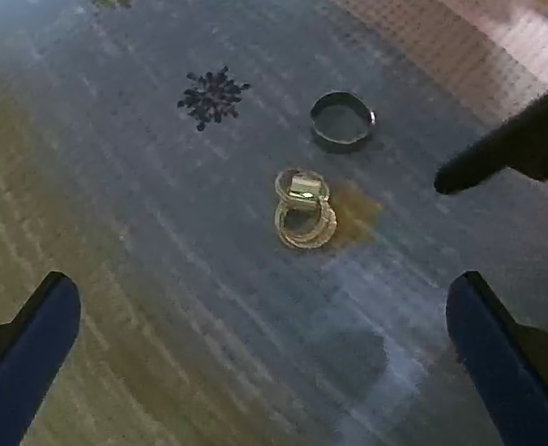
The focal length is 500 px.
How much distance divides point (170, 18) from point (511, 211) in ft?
0.439

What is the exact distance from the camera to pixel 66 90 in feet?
0.506

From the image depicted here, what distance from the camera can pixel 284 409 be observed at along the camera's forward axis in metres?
0.122

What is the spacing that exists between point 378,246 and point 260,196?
0.037m

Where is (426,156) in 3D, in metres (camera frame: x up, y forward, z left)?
(0.020, 0.150, -0.048)

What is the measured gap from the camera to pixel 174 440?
117mm

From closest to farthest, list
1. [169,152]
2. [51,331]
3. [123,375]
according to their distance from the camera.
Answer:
[51,331]
[123,375]
[169,152]

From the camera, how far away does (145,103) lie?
0.154 metres

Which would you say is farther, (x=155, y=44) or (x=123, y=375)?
(x=155, y=44)

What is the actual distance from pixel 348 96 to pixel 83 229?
93mm

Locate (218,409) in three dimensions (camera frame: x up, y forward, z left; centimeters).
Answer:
(-4.8, 12.1, 1.4)

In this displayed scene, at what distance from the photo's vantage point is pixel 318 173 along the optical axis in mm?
147

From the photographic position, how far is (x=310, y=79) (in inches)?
6.25

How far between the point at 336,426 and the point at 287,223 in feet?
0.190

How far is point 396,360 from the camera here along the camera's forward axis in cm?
12.7

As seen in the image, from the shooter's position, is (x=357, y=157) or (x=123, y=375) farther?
(x=357, y=157)

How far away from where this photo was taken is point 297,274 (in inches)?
5.35

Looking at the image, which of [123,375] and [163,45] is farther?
[163,45]

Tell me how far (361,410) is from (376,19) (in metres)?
0.131

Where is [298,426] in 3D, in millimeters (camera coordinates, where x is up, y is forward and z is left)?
(-52, 120, -6)

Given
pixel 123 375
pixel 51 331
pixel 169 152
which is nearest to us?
pixel 51 331

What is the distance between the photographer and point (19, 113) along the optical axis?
0.494 feet
